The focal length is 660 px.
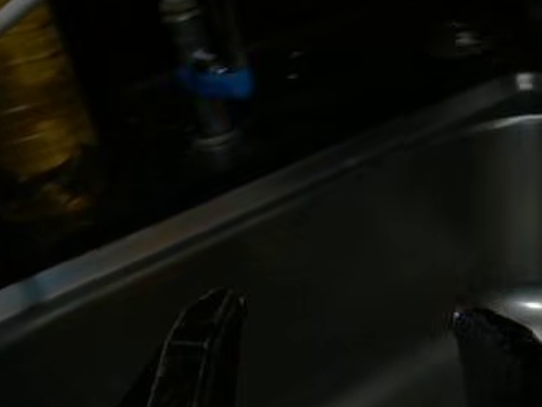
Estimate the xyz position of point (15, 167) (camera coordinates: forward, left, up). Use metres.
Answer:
(0.445, 0.170, 0.024)

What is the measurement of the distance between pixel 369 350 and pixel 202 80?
243 mm

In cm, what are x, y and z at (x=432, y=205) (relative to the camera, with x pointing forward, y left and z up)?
(49.9, -12.5, -0.2)

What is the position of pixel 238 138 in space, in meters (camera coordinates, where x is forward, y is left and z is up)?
(0.482, 0.024, 0.048)

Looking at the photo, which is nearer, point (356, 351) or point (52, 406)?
point (52, 406)

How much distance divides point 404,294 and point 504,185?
0.382 ft

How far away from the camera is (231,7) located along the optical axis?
410 millimetres

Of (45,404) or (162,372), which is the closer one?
(162,372)

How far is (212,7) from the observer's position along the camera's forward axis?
41.0cm

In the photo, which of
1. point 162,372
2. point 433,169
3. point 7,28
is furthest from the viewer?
point 433,169

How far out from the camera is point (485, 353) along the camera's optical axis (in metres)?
0.10

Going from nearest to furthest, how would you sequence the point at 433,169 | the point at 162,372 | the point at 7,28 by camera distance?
the point at 162,372, the point at 7,28, the point at 433,169

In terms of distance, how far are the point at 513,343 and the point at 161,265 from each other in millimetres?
352

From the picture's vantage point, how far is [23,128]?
43.6 cm

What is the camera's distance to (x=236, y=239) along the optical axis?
0.44 m

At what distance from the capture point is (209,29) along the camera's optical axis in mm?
426

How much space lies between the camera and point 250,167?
45.9 cm

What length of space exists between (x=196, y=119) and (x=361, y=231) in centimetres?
14.6

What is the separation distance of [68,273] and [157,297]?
5.7 cm

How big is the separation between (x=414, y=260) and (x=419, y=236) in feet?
0.06

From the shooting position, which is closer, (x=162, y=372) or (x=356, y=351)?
(x=162, y=372)

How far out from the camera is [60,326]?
1.307ft

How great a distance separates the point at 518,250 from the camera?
1.704ft
